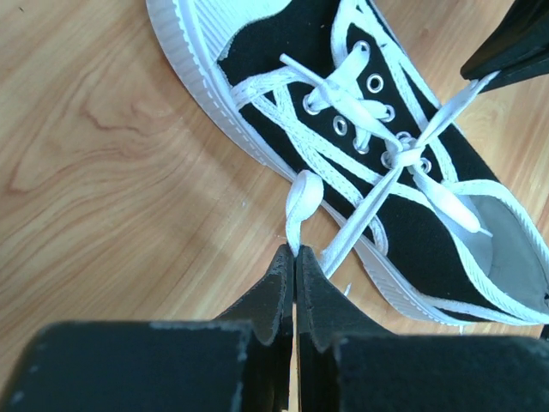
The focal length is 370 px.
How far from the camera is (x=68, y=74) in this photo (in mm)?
157

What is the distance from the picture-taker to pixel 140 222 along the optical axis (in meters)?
0.17

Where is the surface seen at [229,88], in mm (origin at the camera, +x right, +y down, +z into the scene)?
(-18, -47, 150)

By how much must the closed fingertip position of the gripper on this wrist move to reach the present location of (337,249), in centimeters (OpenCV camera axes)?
(1.7, -0.1, 0.1)

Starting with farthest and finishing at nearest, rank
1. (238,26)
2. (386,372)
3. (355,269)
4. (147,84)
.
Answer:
(355,269)
(147,84)
(238,26)
(386,372)

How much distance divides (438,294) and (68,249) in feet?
0.55

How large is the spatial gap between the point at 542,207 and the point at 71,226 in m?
0.35

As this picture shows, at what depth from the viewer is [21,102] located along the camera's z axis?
15.0cm

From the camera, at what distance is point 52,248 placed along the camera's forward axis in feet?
0.51

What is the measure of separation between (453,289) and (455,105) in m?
0.09

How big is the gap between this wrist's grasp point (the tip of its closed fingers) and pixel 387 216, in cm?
4.7

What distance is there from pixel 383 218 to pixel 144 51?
0.13 m

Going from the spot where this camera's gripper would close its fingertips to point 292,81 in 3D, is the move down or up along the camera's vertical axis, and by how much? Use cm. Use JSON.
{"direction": "up", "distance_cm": 6.9}

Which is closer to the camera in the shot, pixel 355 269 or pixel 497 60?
pixel 497 60

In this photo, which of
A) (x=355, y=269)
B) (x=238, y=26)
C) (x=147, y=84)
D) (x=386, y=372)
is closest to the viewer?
(x=386, y=372)

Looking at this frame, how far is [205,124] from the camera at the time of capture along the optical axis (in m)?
0.18

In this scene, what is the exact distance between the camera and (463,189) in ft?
0.57

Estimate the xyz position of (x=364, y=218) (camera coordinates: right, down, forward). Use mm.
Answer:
(38, 5, 153)

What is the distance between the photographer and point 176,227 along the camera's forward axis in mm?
176

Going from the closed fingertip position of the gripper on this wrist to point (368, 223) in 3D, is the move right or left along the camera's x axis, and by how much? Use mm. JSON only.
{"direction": "right", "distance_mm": 31}

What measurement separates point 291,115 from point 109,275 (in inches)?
4.07

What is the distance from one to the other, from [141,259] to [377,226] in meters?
0.11

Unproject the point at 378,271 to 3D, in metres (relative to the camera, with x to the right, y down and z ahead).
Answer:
(0.057, 0.036, 0.198)

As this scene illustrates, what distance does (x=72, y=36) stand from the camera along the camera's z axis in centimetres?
15.7

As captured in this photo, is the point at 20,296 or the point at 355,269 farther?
the point at 355,269

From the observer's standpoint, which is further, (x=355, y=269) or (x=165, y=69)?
(x=355, y=269)

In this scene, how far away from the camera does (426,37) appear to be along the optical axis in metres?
0.24
